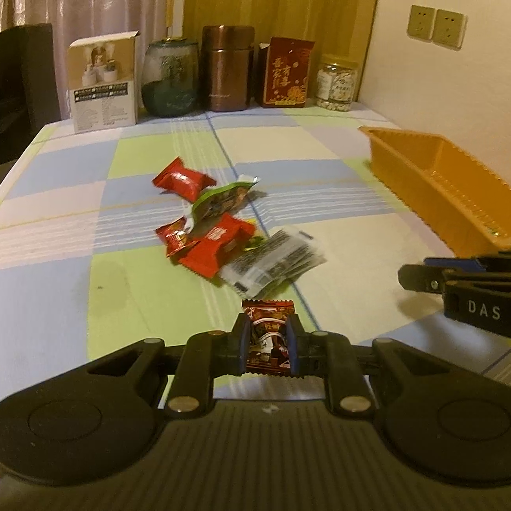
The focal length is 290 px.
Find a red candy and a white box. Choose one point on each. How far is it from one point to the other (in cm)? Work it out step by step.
Red candy: at (223, 242), depth: about 24.4 cm
White box: at (101, 64), depth: about 38.8 cm
Offset in the image plane: about 41.9 cm
Depth offset = 38.8 - 24.4 = 14.4 cm
Distance = sqrt(offset in the image plane^2 + depth offset^2) = sqrt(41.9^2 + 14.4^2) = 44.3 cm
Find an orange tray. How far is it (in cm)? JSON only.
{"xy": [444, 203], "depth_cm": 28.2}
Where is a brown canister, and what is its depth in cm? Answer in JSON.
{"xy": [226, 46], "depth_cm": 48.3}
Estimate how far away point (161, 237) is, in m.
0.264
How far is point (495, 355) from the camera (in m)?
0.200
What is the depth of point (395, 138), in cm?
41.1
